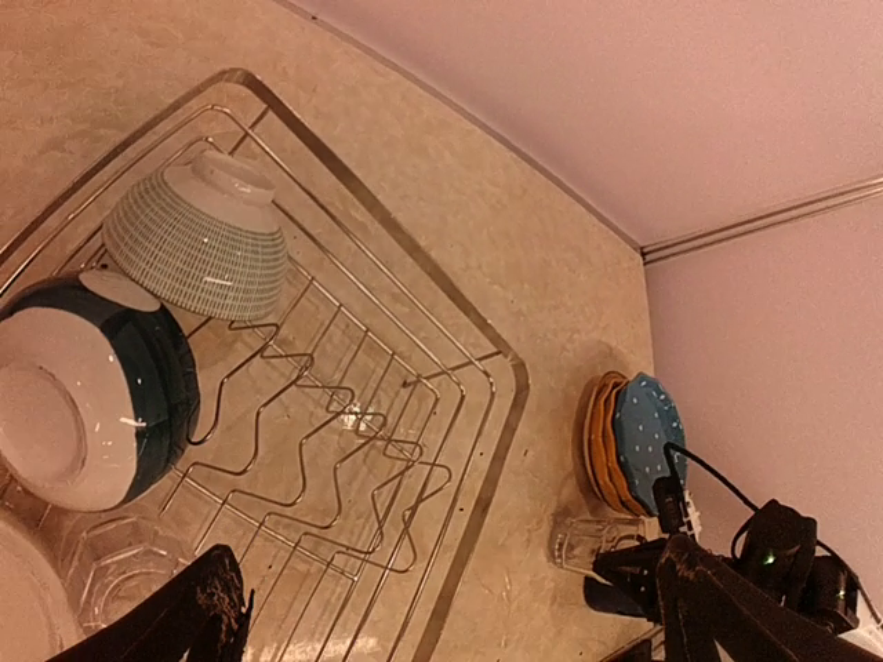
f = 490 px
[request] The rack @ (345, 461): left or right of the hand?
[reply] left
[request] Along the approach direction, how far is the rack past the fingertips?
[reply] about 225 millimeters
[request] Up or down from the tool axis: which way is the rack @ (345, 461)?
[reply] down
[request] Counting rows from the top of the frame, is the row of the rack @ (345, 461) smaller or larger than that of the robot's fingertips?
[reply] smaller
